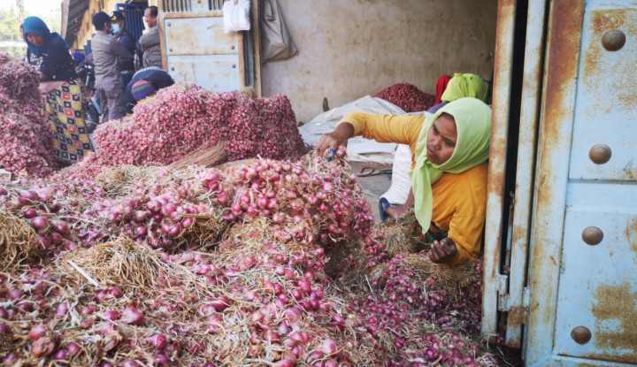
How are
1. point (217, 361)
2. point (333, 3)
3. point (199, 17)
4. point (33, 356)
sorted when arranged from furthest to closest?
point (333, 3) → point (199, 17) → point (217, 361) → point (33, 356)

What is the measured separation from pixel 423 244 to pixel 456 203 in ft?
1.79

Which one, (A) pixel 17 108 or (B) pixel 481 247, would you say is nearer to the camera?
(B) pixel 481 247

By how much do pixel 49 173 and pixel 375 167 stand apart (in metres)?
3.45

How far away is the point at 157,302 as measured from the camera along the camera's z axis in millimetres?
1215

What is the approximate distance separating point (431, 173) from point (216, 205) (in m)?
1.24

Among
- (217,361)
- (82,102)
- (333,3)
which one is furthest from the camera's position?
(333,3)

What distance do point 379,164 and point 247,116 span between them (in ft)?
7.07

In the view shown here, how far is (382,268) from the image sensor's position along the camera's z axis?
2.41 metres

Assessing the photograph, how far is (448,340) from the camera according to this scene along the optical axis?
185cm

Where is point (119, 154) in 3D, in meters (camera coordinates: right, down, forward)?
(-1.56, -0.23, 3.59)

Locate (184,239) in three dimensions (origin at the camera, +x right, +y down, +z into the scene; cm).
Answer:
(-47, 19, 159)

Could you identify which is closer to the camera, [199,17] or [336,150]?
[336,150]

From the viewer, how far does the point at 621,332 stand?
164 centimetres

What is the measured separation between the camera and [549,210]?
1.59 metres

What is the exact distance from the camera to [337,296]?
158cm

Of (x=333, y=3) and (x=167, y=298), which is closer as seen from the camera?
(x=167, y=298)

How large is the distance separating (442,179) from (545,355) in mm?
1018

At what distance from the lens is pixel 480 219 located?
225 centimetres

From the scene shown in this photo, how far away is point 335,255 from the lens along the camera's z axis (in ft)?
6.30

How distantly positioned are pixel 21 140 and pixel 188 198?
3010 mm

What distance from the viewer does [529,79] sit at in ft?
5.11

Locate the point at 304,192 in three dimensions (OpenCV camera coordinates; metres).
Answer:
(-0.05, 0.03, 1.69)
